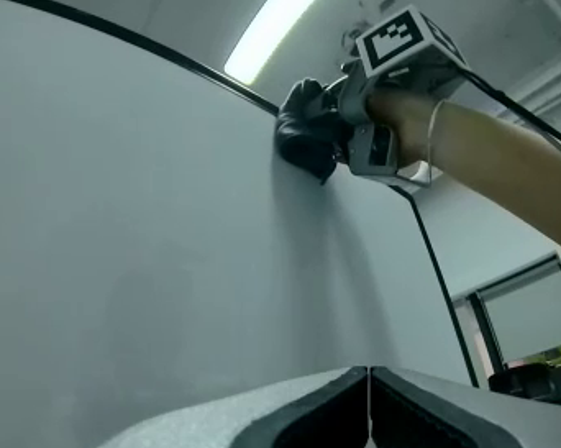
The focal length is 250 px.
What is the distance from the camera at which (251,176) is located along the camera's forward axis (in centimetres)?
23.6

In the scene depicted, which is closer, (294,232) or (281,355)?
(281,355)

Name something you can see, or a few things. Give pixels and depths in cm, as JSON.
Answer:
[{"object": "raised cloth", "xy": [304, 132], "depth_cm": 27.6}]

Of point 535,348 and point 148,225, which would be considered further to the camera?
point 535,348

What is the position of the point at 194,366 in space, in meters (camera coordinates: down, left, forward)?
(0.075, 0.051, 0.127)

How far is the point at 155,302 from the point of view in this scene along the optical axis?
14.4 cm

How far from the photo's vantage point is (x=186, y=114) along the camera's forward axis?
22.4 cm

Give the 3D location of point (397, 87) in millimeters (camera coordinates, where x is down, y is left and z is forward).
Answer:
(-134, -102, 203)

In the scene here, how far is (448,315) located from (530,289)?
178.4 cm

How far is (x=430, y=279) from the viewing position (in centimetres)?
34.4

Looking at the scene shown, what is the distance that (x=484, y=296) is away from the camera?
4.821 ft

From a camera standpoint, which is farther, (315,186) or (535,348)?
(535,348)

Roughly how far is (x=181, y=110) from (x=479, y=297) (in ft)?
7.268

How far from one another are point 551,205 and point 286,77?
2.425 meters

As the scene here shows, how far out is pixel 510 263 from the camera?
4.187ft

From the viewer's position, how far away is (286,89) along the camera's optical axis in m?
2.247

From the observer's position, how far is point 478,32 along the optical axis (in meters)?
1.286

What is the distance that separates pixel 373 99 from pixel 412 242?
0.853 feet
